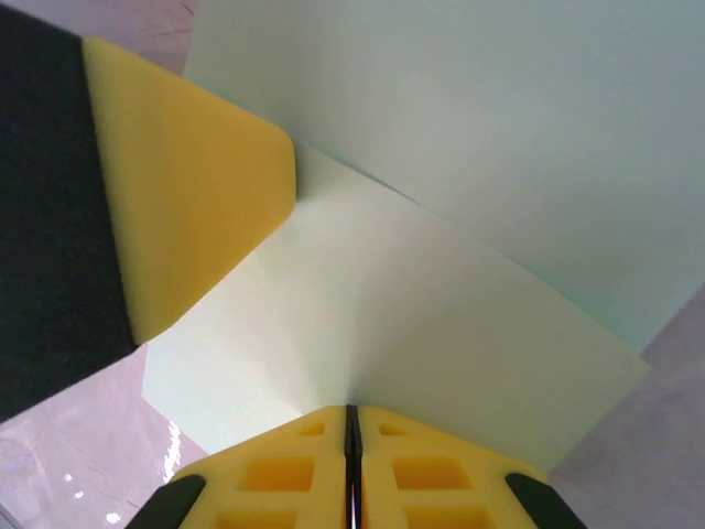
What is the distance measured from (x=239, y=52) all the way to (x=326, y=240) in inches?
1.55

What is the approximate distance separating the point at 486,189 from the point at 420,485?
0.049 meters

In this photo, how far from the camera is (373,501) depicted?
0.184 ft

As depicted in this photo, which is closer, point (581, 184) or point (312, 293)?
point (581, 184)

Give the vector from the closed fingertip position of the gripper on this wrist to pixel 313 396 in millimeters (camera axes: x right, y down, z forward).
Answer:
(-9, -6, 5)

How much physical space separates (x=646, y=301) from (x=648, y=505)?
3.5 centimetres

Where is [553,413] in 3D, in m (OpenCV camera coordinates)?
(0.035, 0.025, 0.072)

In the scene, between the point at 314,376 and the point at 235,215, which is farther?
the point at 314,376

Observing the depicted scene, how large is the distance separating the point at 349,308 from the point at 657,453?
55 millimetres

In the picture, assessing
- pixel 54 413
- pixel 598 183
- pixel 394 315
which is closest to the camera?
pixel 598 183

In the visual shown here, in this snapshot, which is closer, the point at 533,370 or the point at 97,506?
the point at 533,370

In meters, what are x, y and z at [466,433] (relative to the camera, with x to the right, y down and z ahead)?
(0.022, 0.031, 0.081)

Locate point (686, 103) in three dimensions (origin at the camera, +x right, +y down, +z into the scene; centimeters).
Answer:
(4.2, -2.0, 5.3)

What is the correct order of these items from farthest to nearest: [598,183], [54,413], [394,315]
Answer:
[54,413] → [394,315] → [598,183]

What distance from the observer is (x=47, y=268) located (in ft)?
0.149

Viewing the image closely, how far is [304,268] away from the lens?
0.089 metres

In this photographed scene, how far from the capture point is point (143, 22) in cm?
9.1

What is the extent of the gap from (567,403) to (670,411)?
1.4 centimetres

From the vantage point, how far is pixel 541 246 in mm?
65

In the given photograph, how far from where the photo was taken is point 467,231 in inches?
2.77

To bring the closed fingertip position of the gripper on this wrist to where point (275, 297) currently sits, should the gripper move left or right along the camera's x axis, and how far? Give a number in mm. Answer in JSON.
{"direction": "left", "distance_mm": 17}

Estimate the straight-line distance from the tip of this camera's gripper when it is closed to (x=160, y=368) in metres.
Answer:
0.064

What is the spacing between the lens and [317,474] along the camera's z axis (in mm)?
63

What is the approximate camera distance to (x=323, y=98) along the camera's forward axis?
7.6 cm

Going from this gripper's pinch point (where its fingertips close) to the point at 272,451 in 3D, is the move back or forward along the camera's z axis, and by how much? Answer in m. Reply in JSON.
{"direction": "back", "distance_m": 0.023}

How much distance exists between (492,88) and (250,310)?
0.221 feet

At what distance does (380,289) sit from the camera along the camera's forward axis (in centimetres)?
8.1
